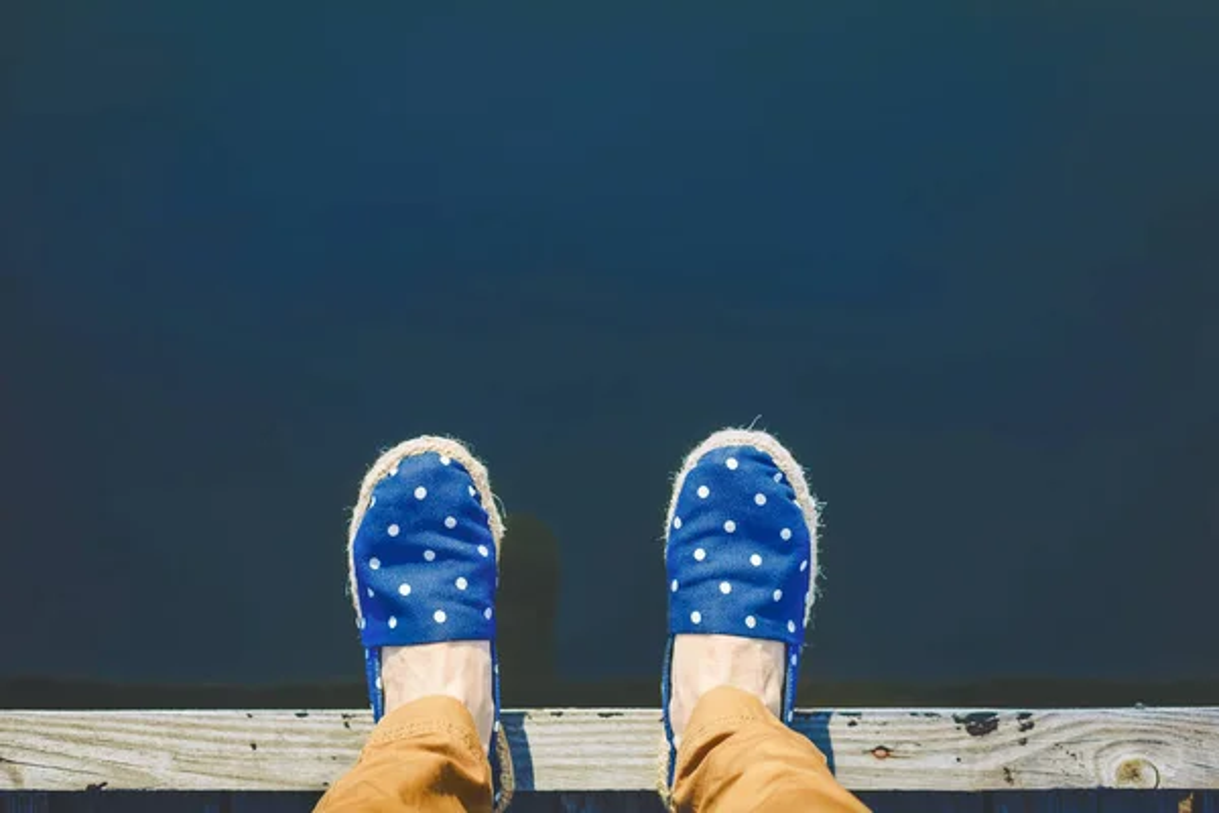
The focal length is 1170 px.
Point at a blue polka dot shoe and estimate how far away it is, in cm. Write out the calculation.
Pixel: (738, 555)
Edge pixels: (665, 795), (754, 433)
Span in the image = √((754 − 665)² + (795 − 433)²) = 373 px
Real span ≈ 23.5 cm
Depth = focal length × real span / span in the image = 1170 × 23.5 / 373 = 73.7 cm
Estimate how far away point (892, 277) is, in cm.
80.0
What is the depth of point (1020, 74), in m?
0.80
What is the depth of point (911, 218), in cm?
80.1
